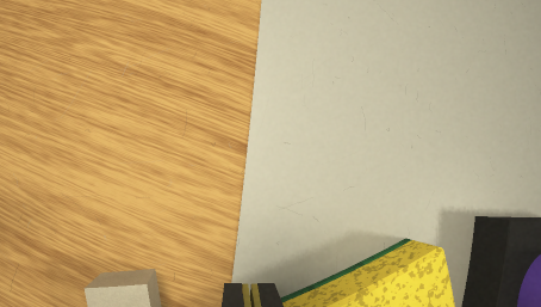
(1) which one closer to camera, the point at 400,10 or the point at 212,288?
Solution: The point at 212,288
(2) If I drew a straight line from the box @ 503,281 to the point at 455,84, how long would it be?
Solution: Approx. 4.7 inches
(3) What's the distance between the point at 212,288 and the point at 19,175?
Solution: Approx. 4.6 inches
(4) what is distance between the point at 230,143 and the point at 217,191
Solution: Approx. 0.9 inches
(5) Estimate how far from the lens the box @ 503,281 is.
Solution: Approx. 6.5 inches
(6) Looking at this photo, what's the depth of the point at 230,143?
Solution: Approx. 6.9 inches
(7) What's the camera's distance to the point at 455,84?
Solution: Approx. 8.0 inches
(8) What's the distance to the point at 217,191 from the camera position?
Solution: Approx. 6.7 inches
